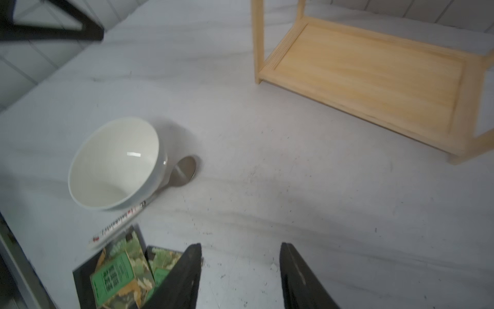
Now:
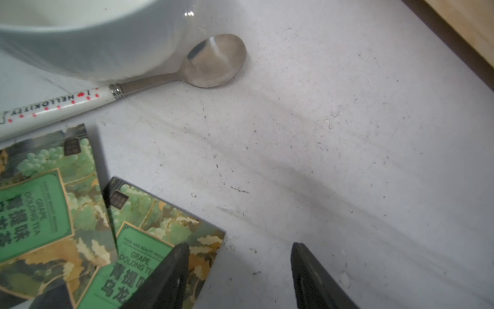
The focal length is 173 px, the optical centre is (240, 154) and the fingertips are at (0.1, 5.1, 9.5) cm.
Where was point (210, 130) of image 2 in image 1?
[188, 206]
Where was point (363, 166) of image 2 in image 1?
[274, 197]
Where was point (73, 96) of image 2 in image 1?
[126, 214]
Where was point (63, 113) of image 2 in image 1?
[123, 223]
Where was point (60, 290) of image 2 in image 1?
[133, 306]
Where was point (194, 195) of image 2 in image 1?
[185, 243]
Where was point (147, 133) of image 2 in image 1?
[159, 218]
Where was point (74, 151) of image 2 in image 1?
[130, 238]
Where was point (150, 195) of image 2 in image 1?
[165, 249]
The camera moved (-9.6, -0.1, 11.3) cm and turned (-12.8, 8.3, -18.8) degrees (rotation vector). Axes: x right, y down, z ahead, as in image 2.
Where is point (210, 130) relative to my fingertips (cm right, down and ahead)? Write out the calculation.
Same point in image 1: (188, 206)
Lens distortion: small
Without the rotation = (188, 206) rotated by (12.8, -8.3, 18.8) degrees = (153, 144)
Parallax in x = 153 - 210 = -57 px
Pixels from centre = 153 - 240 = -87 px
Depth = (focal length * move right - pixels from centre * move ahead) / parallax = (173 * (-9.6) - (-87) * 11.3) / (-57) = (-1660.8 - (-983.1)) / (-57) = -677.7 / (-57) = 11.9 cm
Right of the camera ≈ -2.0 cm
Down from the camera ≈ -1.5 cm
Offset = (right, down, depth) - fingertips = (-2.0, -1.5, 11.9) - (0.1, 5.1, 9.5) = (-2.1, -6.6, 2.4) cm
If I closed now, would that point be between the fingertips? no
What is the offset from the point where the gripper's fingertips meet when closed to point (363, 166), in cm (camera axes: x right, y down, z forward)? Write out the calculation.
Same point in image 1: (274, 197)
Lens distortion: small
Without the rotation = (274, 197) rotated by (12.8, -8.3, 18.8) degrees = (239, 162)
Parallax in x = 239 - 363 = -124 px
Pixels from centre = 239 - 240 = -1 px
Depth = (focal length * move right - pixels from centre * move ahead) / parallax = (173 * (-9.6) - (-1) * 11.3) / (-124) = (-1660.8 - (-11.3)) / (-124) = -1649.5 / (-124) = 13.3 cm
Right of the camera = (x - centre x) * depth / focal length = (363 - 240) * 13.3 / 173 = 9.5 cm
Down from the camera = (y - centre y) * depth / focal length = (166 - 154) * 13.3 / 173 = 0.9 cm
Offset = (right, down, depth) - fingertips = (9.5, 0.9, 13.3) - (0.1, 5.1, 9.5) = (9.4, -4.2, 3.8) cm
If I closed now, would that point be between the fingertips? no
